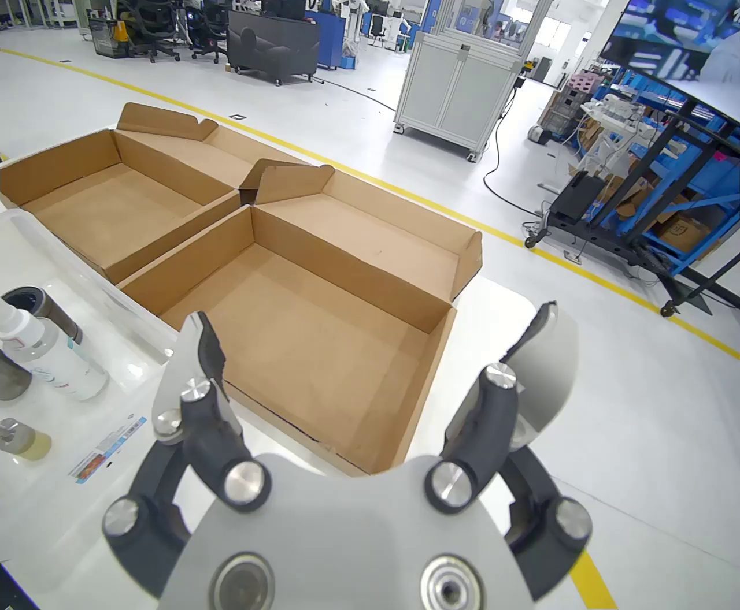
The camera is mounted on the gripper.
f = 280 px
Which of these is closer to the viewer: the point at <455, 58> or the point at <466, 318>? point at <466, 318>
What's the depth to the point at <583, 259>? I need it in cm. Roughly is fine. 180
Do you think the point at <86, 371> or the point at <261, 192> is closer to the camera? point at <86, 371>
